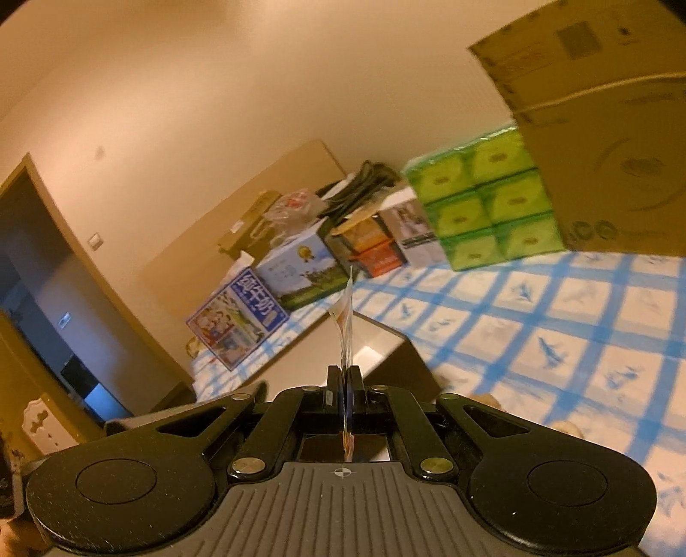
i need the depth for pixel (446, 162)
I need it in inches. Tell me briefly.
In camera coordinates, pixel (446, 162) has a depth of 21.5 in.

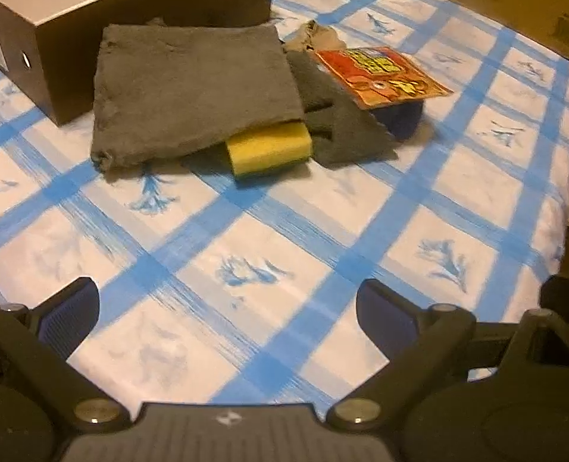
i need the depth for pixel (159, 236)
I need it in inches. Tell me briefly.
In camera coordinates, pixel (159, 236) has a depth of 13.6 in.

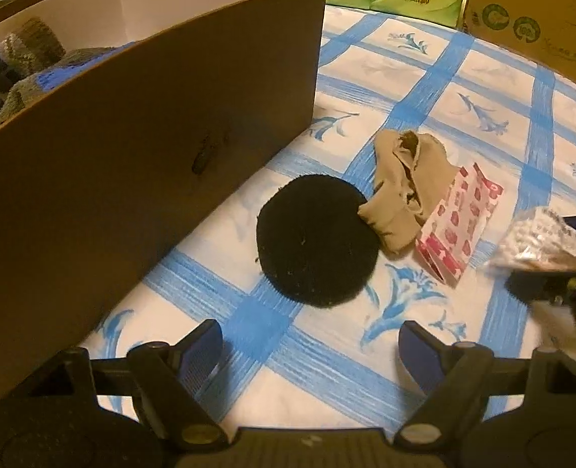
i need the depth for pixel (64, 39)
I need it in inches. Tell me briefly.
In camera coordinates, pixel (64, 39) has a depth of 11.1 in.

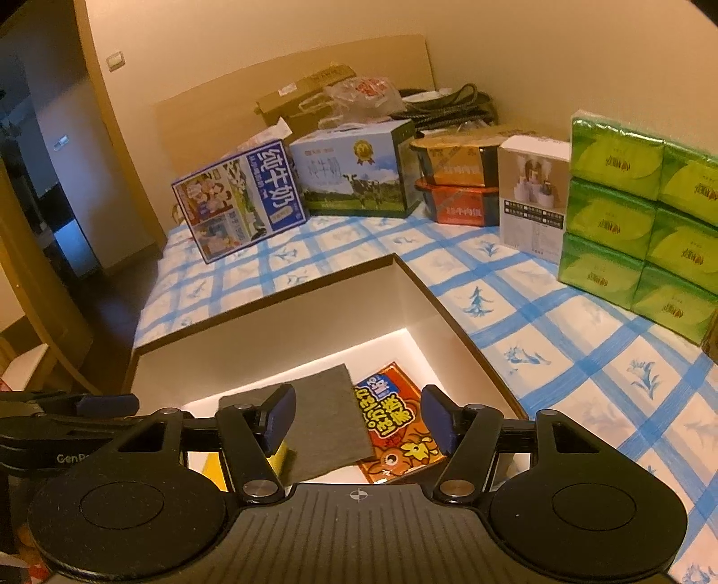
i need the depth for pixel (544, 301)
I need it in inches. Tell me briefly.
In camera coordinates, pixel (544, 301) has a depth of 16.8 in.

